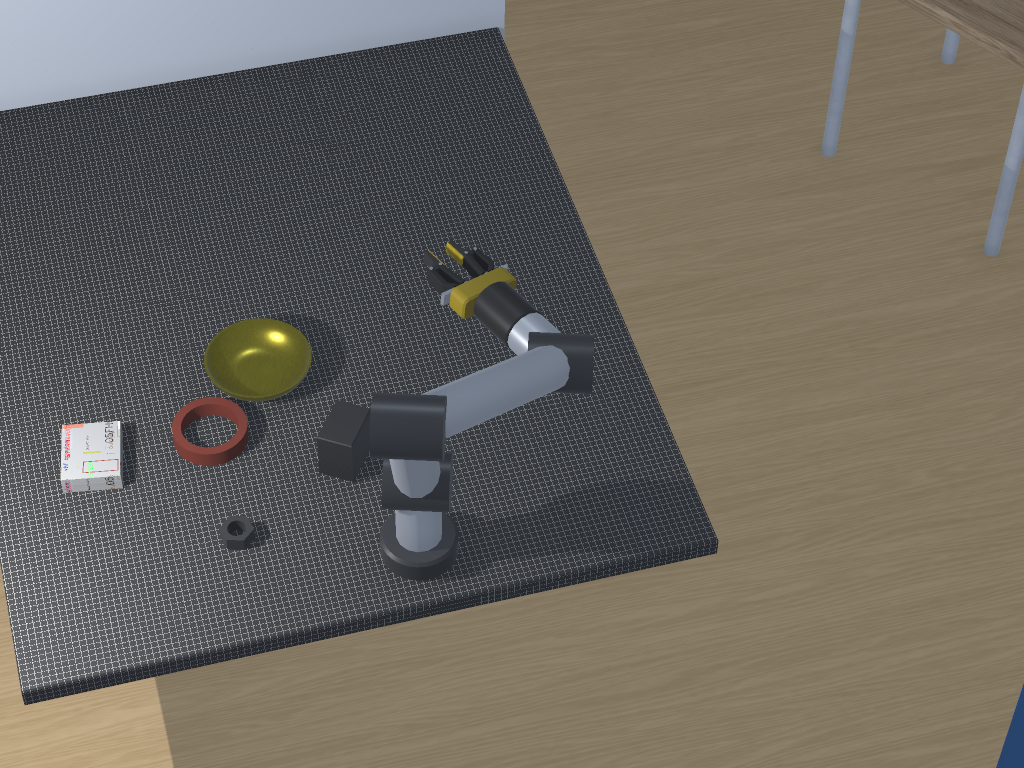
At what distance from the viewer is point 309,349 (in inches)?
120.03

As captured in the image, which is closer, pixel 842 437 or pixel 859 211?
pixel 842 437

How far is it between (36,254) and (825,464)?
1.371 m

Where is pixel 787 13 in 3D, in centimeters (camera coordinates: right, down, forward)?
(56.0, -75.3, 456.8)

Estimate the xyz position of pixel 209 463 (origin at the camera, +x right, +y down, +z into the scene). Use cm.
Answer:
(-39.7, 10.4, 295.4)

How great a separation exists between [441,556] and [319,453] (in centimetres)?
22.8

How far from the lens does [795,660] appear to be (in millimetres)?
3515

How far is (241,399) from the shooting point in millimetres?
3002

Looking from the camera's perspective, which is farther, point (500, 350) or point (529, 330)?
point (500, 350)

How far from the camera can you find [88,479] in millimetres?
2909

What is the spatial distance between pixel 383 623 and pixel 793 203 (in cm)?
166.6

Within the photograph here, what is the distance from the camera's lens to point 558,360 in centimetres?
277.5

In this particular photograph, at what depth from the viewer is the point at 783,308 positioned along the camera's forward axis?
401.8cm

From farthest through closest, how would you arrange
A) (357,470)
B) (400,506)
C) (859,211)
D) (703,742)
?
1. (859,211)
2. (703,742)
3. (357,470)
4. (400,506)

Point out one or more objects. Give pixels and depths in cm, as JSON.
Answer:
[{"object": "block", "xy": [344, 441], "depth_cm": 289.4}]

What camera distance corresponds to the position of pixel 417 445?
8.259ft

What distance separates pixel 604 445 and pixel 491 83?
0.744m

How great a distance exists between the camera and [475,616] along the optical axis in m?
3.561
